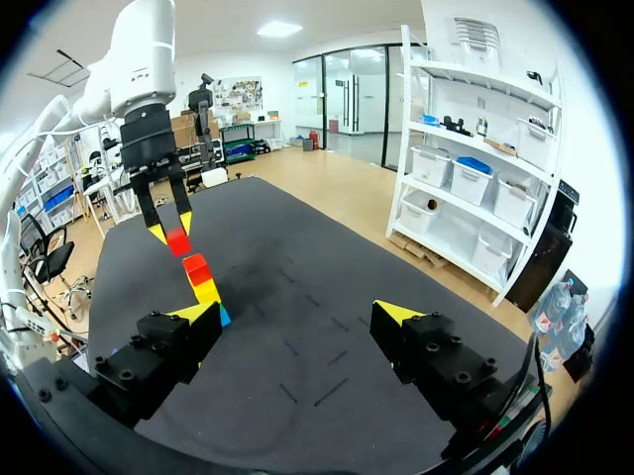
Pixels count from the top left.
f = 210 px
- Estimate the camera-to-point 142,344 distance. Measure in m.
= 0.05
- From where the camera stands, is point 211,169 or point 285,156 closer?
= point 211,169
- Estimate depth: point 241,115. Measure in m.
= 3.48
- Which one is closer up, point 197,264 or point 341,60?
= point 197,264
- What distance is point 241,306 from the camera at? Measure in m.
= 0.34
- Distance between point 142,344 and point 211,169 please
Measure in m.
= 2.97
